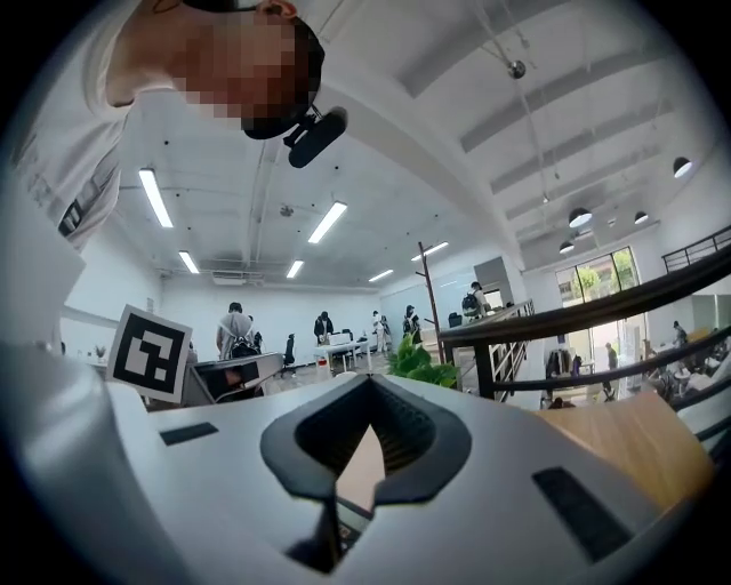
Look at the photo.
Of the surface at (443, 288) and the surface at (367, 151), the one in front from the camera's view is the surface at (367, 151).
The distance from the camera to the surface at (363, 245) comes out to 5.59 meters.
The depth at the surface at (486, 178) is 3.10 meters.
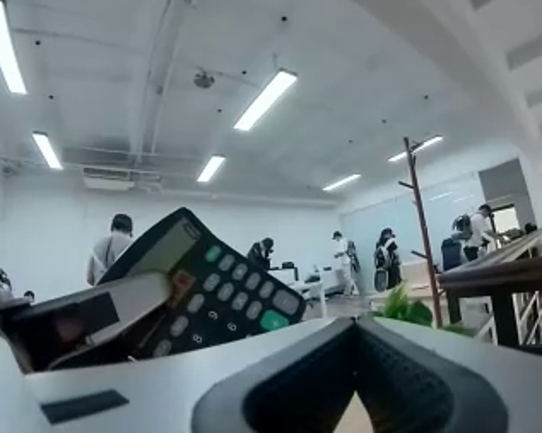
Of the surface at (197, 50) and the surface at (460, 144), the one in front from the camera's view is the surface at (197, 50).
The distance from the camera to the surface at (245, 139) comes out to 5.46 meters.
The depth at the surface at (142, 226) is 5.75 meters.
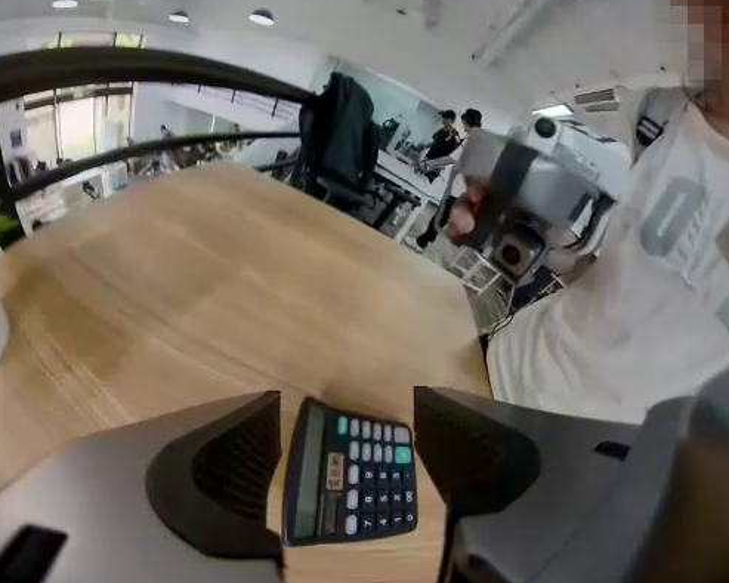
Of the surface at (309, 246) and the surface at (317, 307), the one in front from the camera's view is the surface at (317, 307).
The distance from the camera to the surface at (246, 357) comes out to 0.22 meters.
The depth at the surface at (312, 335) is 0.28 meters.
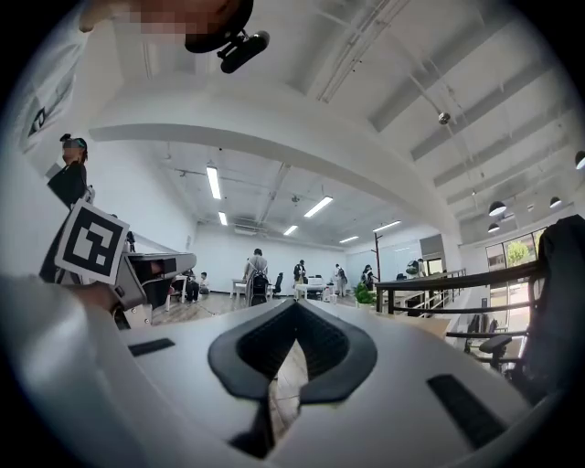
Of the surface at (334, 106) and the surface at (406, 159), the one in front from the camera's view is the surface at (334, 106).
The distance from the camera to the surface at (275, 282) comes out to 6.55 meters.
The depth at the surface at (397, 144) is 2.45 meters.
